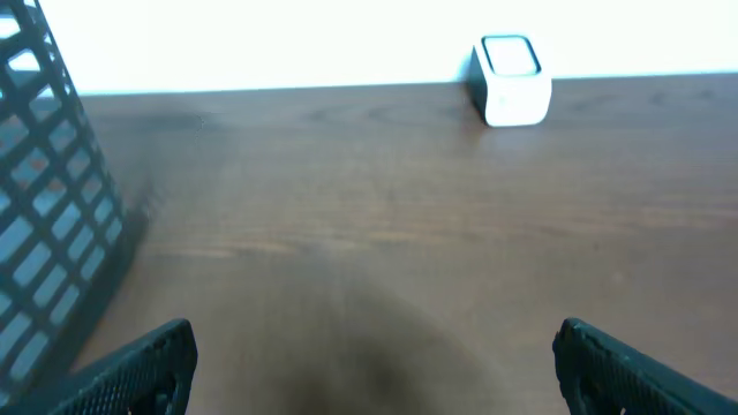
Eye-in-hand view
Which has more distance from the camera: point 253,257 or point 544,118?

Point 544,118.

Does the camera see point 642,289 at a greater distance than point 113,145? Return a boolean.

False

Any idea how far point 642,289 is from point 113,145? Roughly is fine. Spell it out.

Sixty-three centimetres.

What is the depth value of point 684,315? Roughly is fine. Spell it out.

Thirty-one centimetres.

Point 482,280 — depth? Roughly is fine. Spell it out.

Thirty-four centimetres.

